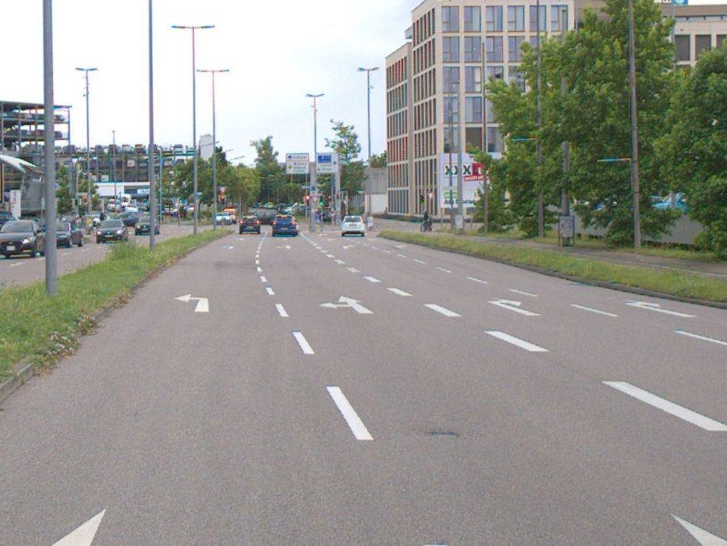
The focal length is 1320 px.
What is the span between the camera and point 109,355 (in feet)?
47.7

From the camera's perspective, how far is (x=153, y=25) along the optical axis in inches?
1929

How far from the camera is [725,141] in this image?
40.1 meters

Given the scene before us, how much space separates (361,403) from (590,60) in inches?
1743

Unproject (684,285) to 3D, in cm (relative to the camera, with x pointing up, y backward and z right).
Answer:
(-24, -2878, 686)

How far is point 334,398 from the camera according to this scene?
1142cm

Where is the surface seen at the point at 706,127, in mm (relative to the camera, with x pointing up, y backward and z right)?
(4214, -40629, 10376)

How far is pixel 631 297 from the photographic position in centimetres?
2786

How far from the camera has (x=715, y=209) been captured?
133 feet

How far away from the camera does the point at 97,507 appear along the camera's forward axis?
22.9ft

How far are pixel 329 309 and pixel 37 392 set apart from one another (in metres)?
11.8

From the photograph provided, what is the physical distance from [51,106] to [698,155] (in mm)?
24555

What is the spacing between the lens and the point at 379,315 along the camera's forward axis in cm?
2162

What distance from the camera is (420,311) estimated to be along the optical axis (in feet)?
74.3

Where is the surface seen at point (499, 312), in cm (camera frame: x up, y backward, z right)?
(-64, -2275, 231)

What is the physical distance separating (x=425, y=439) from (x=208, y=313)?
12.6m
